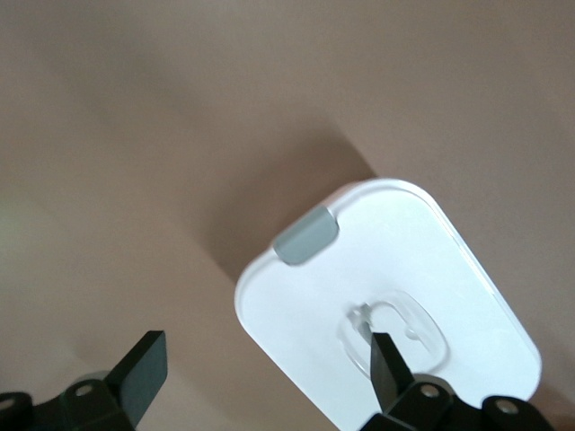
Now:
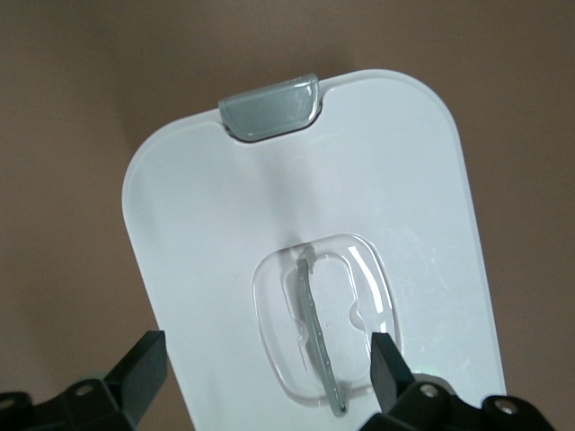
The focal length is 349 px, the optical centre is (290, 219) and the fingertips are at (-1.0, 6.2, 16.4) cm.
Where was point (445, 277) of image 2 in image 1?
[460, 291]
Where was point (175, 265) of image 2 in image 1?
[287, 345]
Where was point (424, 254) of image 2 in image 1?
[440, 283]
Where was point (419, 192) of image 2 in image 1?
[423, 250]
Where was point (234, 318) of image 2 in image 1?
[333, 360]
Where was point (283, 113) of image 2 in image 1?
[316, 239]
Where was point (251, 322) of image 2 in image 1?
[343, 357]
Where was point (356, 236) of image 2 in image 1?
[392, 289]
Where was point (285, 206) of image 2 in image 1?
[340, 289]
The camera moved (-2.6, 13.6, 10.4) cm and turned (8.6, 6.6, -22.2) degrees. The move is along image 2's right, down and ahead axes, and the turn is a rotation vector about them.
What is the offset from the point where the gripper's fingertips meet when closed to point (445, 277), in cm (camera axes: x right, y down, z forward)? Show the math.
Match in image 1: (460, 291)
Lens distortion: small
Without the rotation = (460, 291) rotated by (-8.6, -6.6, 22.2) degrees = (372, 395)
Disparity in y = 395 - 277 = 118 px
Pixels from centre = 395 - 219 = 176 px
Depth = (focal length * move down - pixels from centre * move ahead) / disparity = (349 * 13.6 - 176 * 10.4) / 118 = (4746.4 - 1830.4) / 118 = 2916 / 118 = 24.7 cm
Right of the camera = (x - centre x) * depth / focal length = (445 - 290) * 24.7 / 349 = 11.0 cm
Down from the camera = (y - centre y) * depth / focal length = (277 - 219) * 24.7 / 349 = 4.1 cm
From the fingertips = (right, down, depth) - fingertips = (11.0, 4.1, 24.7) - (-1.0, 6.2, 16.4) = (12.0, -2.1, 8.3) cm
Between the fingers? no
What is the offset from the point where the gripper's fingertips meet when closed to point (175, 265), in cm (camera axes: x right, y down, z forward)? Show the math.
Match in image 1: (287, 345)
Lens distortion: small
Without the rotation = (287, 345) rotated by (-8.6, -6.6, 22.2) degrees = (184, 390)
Disparity in y = 390 - 265 = 125 px
Pixels from centre = 390 - 219 = 171 px
Depth = (focal length * move down - pixels from centre * move ahead) / disparity = (349 * 13.6 - 171 * 10.4) / 125 = (4746.4 - 1778.4) / 125 = 2968 / 125 = 23.7 cm
Right of the camera = (x - centre x) * depth / focal length = (175 - 290) * 23.7 / 349 = -7.8 cm
Down from the camera = (y - centre y) * depth / focal length = (265 - 219) * 23.7 / 349 = 3.1 cm
From the fingertips = (right, down, depth) - fingertips = (-7.8, 3.1, 23.7) - (-1.0, 6.2, 16.4) = (-6.8, -3.1, 7.3) cm
Between the fingers? no
